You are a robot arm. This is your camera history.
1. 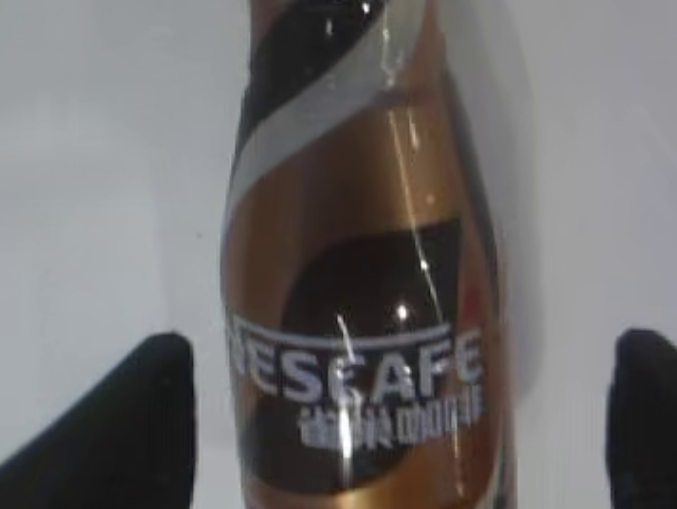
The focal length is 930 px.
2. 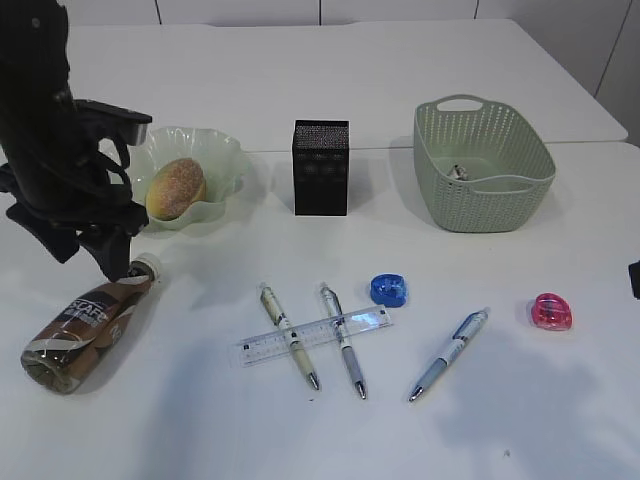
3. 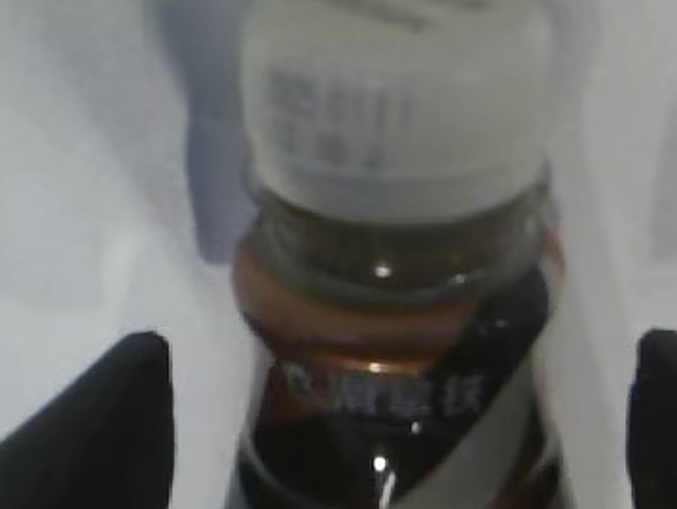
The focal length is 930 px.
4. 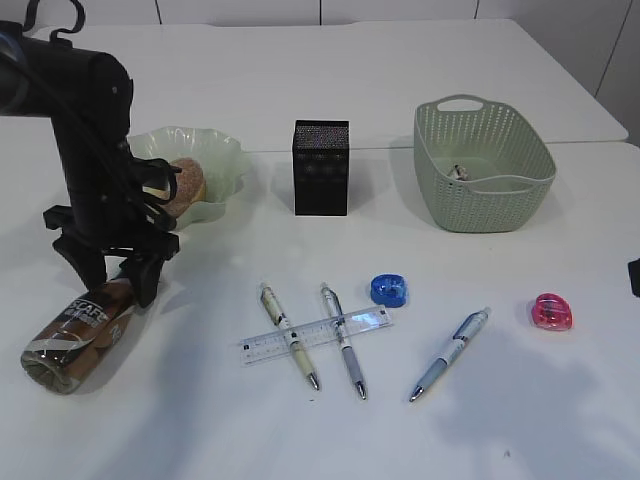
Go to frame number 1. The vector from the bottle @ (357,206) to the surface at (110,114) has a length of 0.077 metres.
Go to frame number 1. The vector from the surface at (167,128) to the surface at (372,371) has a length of 0.080 metres.
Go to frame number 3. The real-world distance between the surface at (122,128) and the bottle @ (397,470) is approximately 0.058 metres.
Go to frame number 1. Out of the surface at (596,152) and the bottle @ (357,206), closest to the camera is the bottle @ (357,206).
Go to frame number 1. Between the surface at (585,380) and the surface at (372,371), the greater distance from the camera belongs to the surface at (585,380).
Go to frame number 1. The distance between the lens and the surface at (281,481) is 0.181 metres.
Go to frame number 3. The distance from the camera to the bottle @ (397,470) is 0.099 metres.
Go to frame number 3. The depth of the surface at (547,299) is 0.096 metres.
